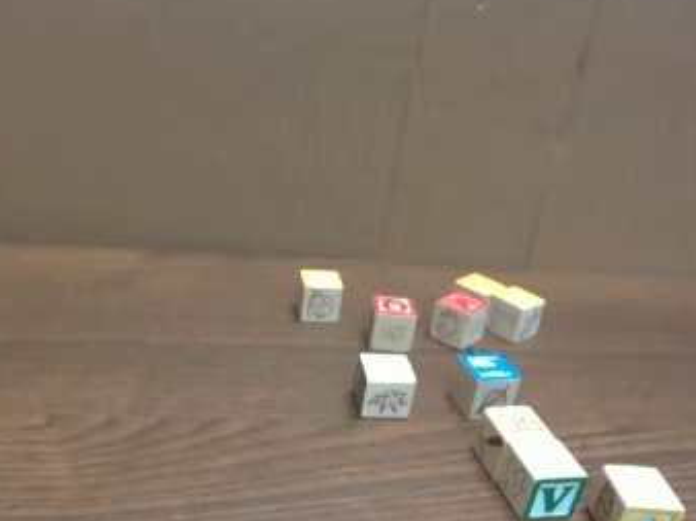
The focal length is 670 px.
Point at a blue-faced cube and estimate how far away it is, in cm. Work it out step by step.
Pixel: (484, 377)
Edge pixels: (449, 384), (519, 384)
Apparent size = 519 - 449 = 70 px
Physical size ~ 4.3 cm
Distance = focal length * physical size / apparent size = 670 * 4.3 / 70 = 41.2 cm
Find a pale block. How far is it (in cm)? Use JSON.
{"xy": [635, 505], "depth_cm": 31.9}
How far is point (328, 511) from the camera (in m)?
0.336
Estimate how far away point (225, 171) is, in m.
0.580
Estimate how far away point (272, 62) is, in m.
0.537
